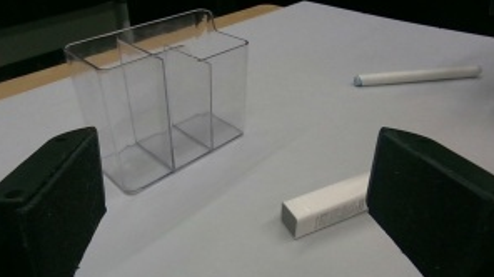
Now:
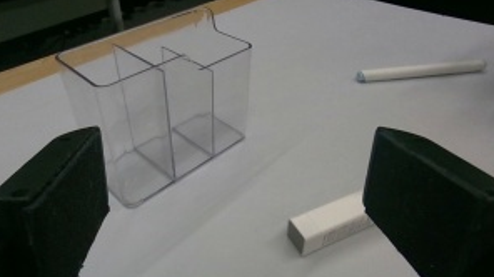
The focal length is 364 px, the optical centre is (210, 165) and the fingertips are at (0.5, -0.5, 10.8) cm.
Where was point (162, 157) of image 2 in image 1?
[162, 150]
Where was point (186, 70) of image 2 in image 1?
[186, 70]
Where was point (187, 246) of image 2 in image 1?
[183, 229]
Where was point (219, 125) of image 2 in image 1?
[218, 123]
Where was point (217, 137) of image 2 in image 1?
[216, 133]
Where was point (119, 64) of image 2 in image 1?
[122, 58]
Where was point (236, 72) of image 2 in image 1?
[233, 67]
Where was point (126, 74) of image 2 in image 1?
[127, 60]
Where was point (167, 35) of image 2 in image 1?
[168, 34]
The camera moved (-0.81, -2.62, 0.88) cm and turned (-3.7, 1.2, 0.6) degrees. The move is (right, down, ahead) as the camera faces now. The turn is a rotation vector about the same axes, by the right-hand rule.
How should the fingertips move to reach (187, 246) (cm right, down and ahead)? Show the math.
Same point in image 1: (183, 229)
Lens distortion: small
Without the rotation = (183, 229) rotated by (3.7, -1.2, -0.6) degrees = (176, 205)
Shift in y = 205 - 246 = -41 px
Pixels from centre = 205 - 165 = 40 px
Depth = (focal length * move down - pixels from centre * move ahead) / shift = (364 * (-2.62) - 40 * 0.88) / (-41) = (-953.68 - 35.2) / (-41) = -988.88 / (-41) = 24.1 cm
Right of the camera = (x - centre x) * depth / focal length = (187 - 210) * 24.1 / 364 = -1.5 cm
Down from the camera = (y - centre y) * depth / focal length = (246 - 165) * 24.1 / 364 = 5.4 cm
Offset = (right, down, depth) - fingertips = (-1.5, 5.4, 24.1) - (0.5, -0.5, 10.8) = (-2.0, 5.9, 13.3) cm
Would closing now pinch that exact spot? no
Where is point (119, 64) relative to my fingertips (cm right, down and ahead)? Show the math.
Same point in image 1: (122, 58)
Lens distortion: small
Without the rotation = (122, 58) rotated by (3.7, -1.2, -0.6) degrees = (111, 32)
Shift in y = 32 - 64 = -32 px
Pixels from centre = 32 - 165 = -133 px
Depth = (focal length * move down - pixels from centre * move ahead) / shift = (364 * (-2.62) - (-133) * 0.88) / (-32) = (-953.68 - (-117.04)) / (-32) = -836.64 / (-32) = 26.1 cm
Right of the camera = (x - centre x) * depth / focal length = (119 - 210) * 26.1 / 364 = -6.5 cm
Down from the camera = (y - centre y) * depth / focal length = (64 - 165) * 26.1 / 364 = -7.2 cm
Offset = (right, down, depth) - fingertips = (-6.5, -7.2, 26.1) - (0.5, -0.5, 10.8) = (-7.0, -6.7, 15.3) cm
Would closing now pinch that exact spot? no
